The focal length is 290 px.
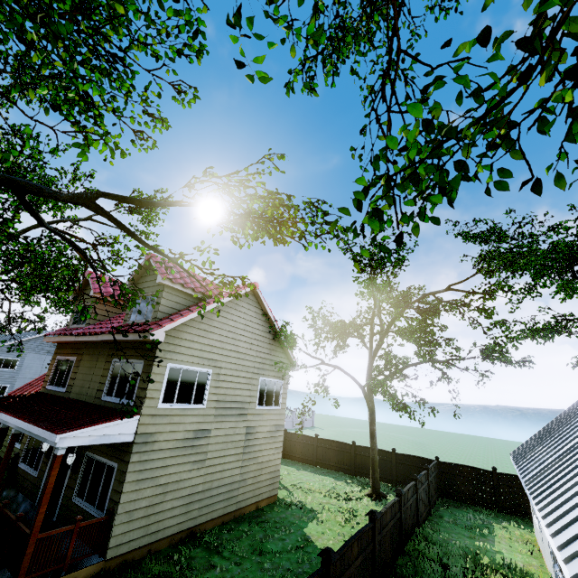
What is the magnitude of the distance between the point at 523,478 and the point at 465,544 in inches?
200

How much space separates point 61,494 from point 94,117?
1189cm

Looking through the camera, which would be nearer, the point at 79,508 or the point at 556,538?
the point at 556,538

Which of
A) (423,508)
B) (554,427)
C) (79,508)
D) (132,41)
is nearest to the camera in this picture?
(132,41)

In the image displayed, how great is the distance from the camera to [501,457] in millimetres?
36344

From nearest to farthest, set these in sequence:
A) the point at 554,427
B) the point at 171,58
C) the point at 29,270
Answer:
1. the point at 171,58
2. the point at 554,427
3. the point at 29,270

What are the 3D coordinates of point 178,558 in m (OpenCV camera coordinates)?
(-3.24, 7.91, 8.48)

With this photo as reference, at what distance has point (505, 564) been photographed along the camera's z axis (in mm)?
9312

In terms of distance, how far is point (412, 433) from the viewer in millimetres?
55625

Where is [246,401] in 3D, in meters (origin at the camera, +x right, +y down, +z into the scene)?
(-1.87, 4.90, 12.60)

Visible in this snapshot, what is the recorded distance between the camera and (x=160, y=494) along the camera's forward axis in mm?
8992

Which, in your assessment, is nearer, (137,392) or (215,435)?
(137,392)

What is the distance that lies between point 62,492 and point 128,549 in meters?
3.36

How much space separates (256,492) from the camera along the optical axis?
12.5 meters

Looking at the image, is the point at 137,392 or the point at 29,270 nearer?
the point at 137,392

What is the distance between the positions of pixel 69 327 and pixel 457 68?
55.3ft

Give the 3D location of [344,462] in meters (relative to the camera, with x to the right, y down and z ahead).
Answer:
(3.84, 12.01, 19.97)

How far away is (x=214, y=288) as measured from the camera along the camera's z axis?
13.2m

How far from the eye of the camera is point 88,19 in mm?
7066

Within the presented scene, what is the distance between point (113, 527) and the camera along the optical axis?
7812mm

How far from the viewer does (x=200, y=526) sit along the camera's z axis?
10102 mm

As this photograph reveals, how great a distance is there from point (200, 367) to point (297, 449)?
15.2 meters

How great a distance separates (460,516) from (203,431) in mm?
12887
